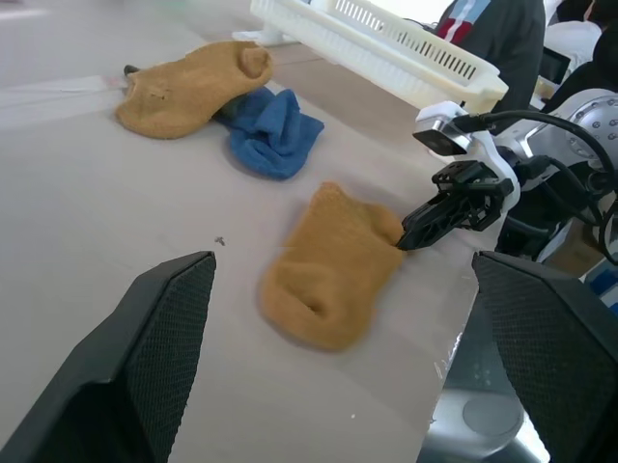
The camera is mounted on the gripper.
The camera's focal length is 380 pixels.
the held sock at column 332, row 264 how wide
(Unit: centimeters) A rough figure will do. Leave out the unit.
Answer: 8
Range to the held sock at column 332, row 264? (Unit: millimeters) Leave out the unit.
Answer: 274
